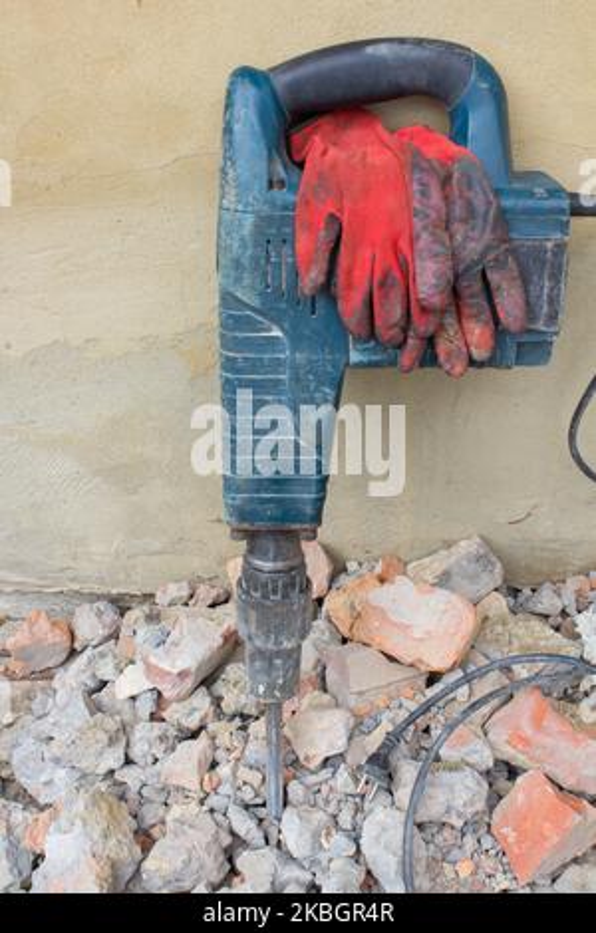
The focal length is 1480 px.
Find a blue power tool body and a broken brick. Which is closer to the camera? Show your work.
Blue power tool body: at (314, 332), depth ≈ 122.8 cm
Broken brick: at (406, 620), depth ≈ 144.7 cm
Depths: 122.8 < 144.7
Closer to the camera: blue power tool body
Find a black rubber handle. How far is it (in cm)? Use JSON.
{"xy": [372, 74], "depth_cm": 123.4}
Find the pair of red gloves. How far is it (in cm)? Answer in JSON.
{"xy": [404, 239], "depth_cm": 117.5}
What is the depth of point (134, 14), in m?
1.291
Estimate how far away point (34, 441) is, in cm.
149.6
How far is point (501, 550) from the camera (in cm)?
154.9
